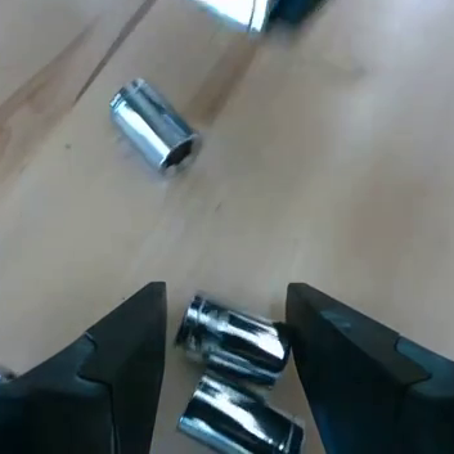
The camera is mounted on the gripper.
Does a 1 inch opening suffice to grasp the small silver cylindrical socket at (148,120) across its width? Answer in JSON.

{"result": true}

